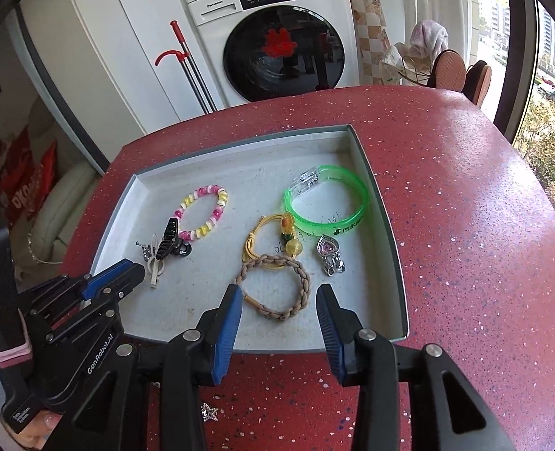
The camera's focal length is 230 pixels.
Question: Find the small silver star. Give the pixel, then the depth in cm. Don't guess: give "none" if it isn't shown.
Answer: [209, 412], 12.6 centimeters

Question: Does the photo show a grey tray?
Answer: Yes.

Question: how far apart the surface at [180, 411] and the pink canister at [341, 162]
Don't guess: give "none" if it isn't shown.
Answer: none

Question: Locate a red speckled round table with one point. Don't guess: give "none" if it isn't shown.
Answer: [473, 239]

